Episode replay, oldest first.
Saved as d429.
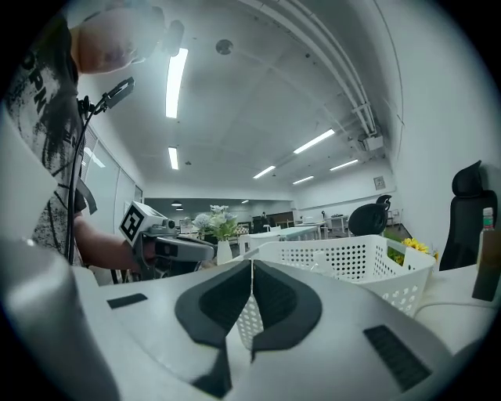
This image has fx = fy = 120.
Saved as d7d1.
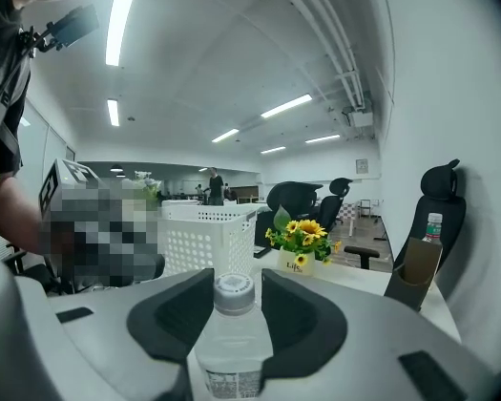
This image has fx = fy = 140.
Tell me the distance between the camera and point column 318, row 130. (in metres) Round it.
5.1
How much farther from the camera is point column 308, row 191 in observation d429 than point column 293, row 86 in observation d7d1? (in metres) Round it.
3.1
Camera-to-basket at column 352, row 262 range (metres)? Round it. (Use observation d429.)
0.3
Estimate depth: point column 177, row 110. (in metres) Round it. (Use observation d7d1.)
3.7
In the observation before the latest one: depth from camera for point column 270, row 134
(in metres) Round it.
3.5
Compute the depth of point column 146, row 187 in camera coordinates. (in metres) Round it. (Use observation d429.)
3.7
